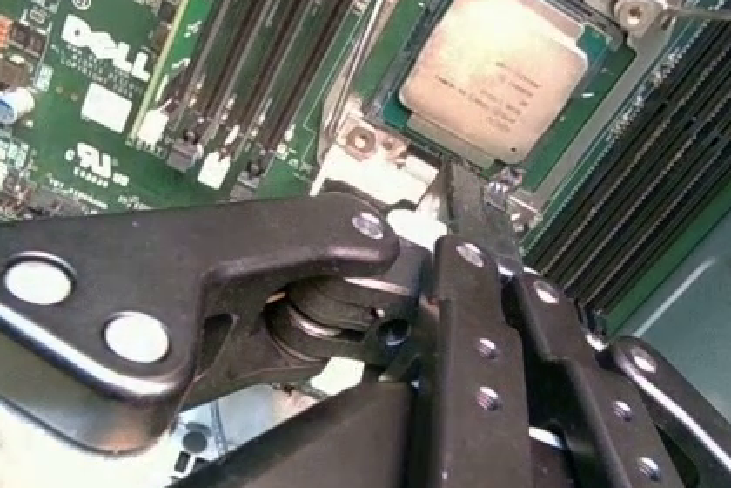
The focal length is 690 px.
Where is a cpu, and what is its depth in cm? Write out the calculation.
Location: (502, 61)
Opposite edges: (432, 31), (558, 116)
Size in pixels = √((558 − 432)² + (116 − 31)²) = 152 px
Physical size ≈ 4.3 cm
Distance = focal length × physical size ÷ size in pixels = 690 × 4.3 ÷ 152 = 19.5 cm
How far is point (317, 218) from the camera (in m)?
0.10
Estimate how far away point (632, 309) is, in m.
0.24
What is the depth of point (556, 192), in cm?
21.8
